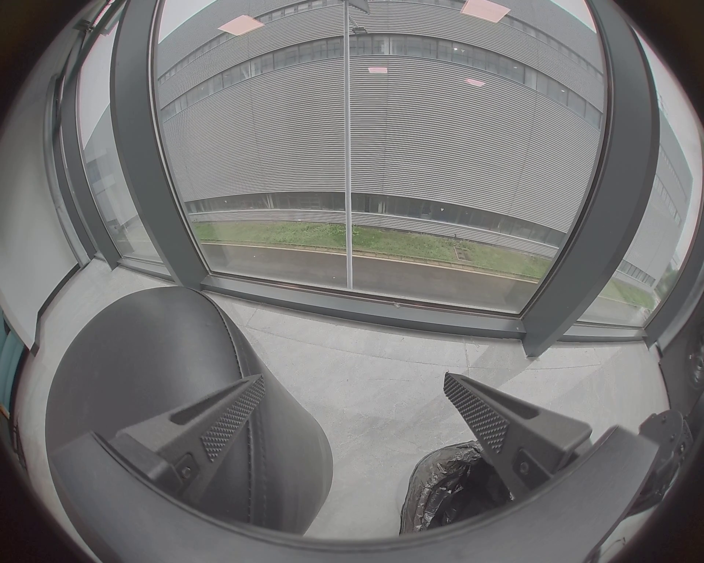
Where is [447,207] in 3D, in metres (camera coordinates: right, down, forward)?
(0.240, -0.192, 0.435)

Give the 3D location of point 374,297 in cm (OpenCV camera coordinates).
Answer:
(7.8, 5.0, 66.9)

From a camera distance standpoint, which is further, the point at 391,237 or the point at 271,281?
the point at 271,281

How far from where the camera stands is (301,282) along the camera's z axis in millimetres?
709

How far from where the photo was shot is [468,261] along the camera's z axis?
51.8cm

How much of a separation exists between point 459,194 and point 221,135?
2.214ft

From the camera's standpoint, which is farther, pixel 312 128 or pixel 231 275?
pixel 231 275

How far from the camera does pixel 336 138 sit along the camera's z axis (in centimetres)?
37.9

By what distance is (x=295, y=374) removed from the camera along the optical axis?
51.2 cm

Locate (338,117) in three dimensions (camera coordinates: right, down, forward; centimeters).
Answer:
(-3.1, -37.5, 34.6)

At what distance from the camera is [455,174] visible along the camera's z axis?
1.243 feet

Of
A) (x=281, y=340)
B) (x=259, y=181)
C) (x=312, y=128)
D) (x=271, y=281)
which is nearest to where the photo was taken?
(x=312, y=128)

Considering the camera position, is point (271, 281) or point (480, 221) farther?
point (271, 281)

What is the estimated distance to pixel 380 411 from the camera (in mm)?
439

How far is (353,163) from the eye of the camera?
1.356ft

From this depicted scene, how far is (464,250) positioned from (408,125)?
35.9 centimetres

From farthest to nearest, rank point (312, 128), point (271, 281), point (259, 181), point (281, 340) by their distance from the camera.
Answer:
point (271, 281) → point (281, 340) → point (259, 181) → point (312, 128)

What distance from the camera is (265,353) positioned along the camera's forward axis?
0.560 m

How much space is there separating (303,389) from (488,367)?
0.575 meters

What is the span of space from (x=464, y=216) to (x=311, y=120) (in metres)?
0.448

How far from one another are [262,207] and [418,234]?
470 mm

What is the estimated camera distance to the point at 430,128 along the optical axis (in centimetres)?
32.8

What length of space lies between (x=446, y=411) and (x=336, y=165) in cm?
70.1
